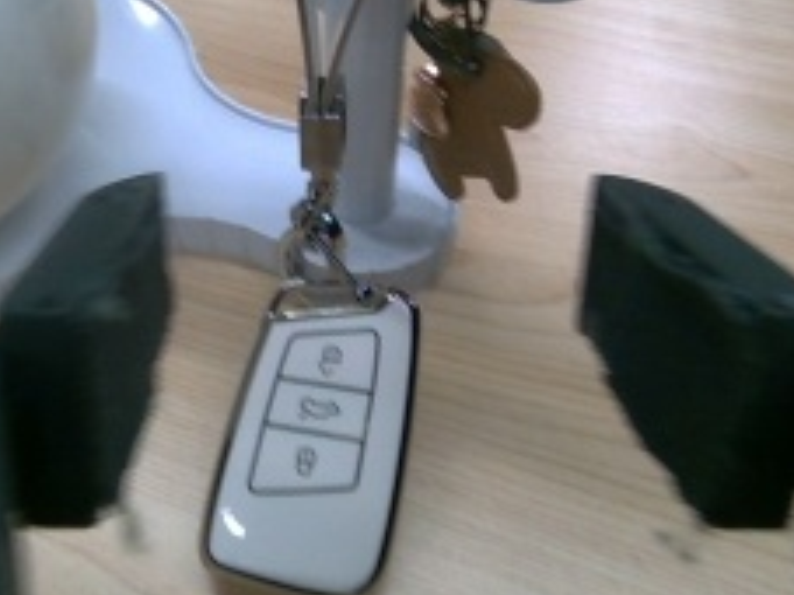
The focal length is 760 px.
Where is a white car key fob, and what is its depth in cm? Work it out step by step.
Position in the image: (306, 495)
Edge pixels: (235, 415), (405, 454)
Span in the image = sqrt((405 - 235)**2 + (454 - 415)**2) = 174 px
Real span ~ 3.8 cm
Depth = focal length * real span / span in the image = 760 * 3.8 / 174 = 16.6 cm
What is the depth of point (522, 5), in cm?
30.9
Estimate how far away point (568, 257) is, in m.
0.223
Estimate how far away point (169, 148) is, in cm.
23.8
